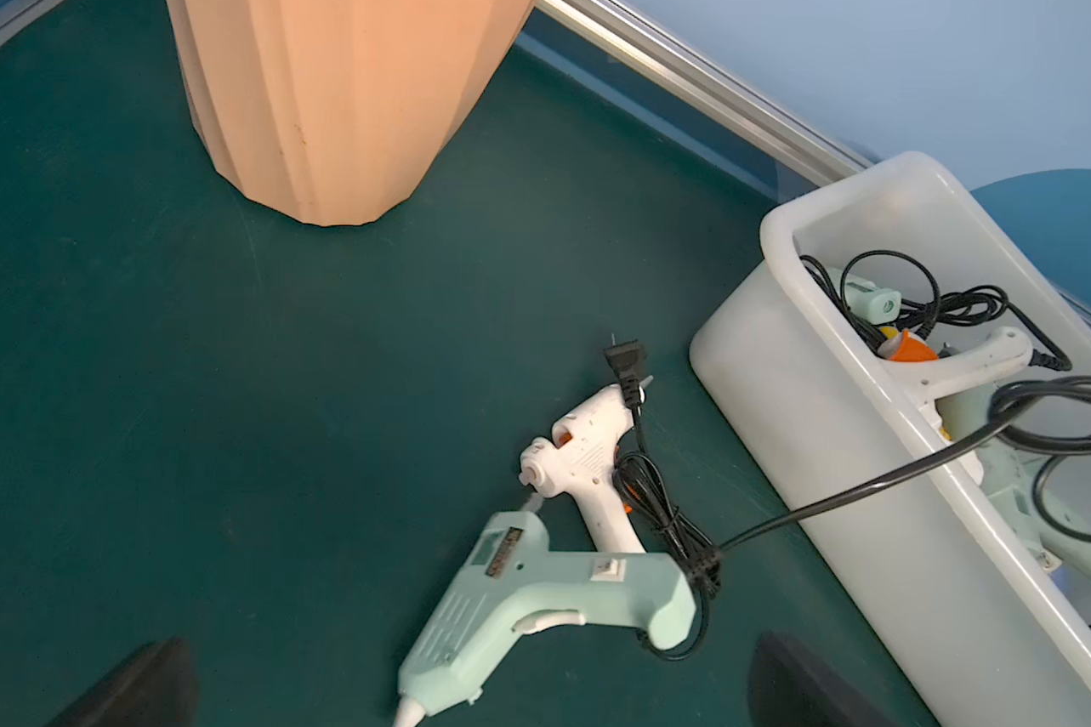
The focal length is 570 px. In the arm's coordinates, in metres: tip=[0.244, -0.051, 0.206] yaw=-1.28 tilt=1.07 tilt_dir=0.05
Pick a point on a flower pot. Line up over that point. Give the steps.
Flower pot: pixel (344, 48)
Spot straight below the gripper: (303, 678)
Gap right in the image ~ -0.035 m (as if seen from straight overhead; perspective puts the point's pixel right of the landing spot)
Gap up in the image ~ 0.204 m
Image right, in the arm's axes = (cos(yaw), sin(yaw)) = (cos(-1.28), sin(-1.28)) = (0.287, -0.958)
Image up, in the arm's axes = (-sin(yaw), cos(yaw)) = (0.958, 0.287)
Move = gap right * image right + gap up * image up = -0.035 * (0.287, -0.958) + 0.204 * (0.958, 0.287) = (0.185, 0.092) m
Goal = tip + move = (0.244, -0.051) + (0.185, 0.092) = (0.429, 0.041) m
Length of the move = sqrt(0.185**2 + 0.092**2) = 0.207 m
Lined up before the move (within 0.02 m)? 0.207 >= 0.02, so no
